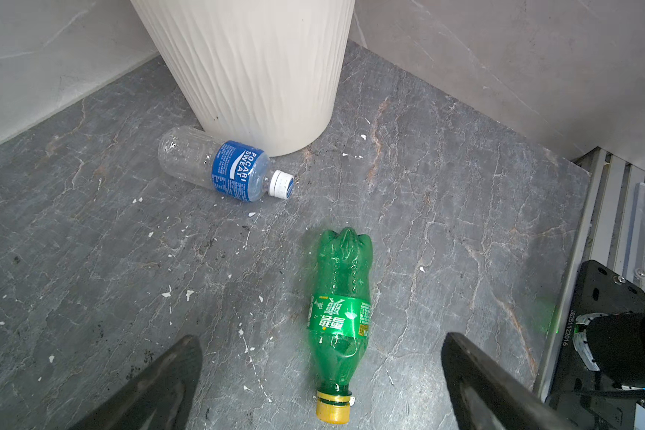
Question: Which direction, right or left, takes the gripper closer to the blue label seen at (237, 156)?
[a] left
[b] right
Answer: a

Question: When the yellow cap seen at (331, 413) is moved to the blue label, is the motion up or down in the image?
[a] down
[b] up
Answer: b

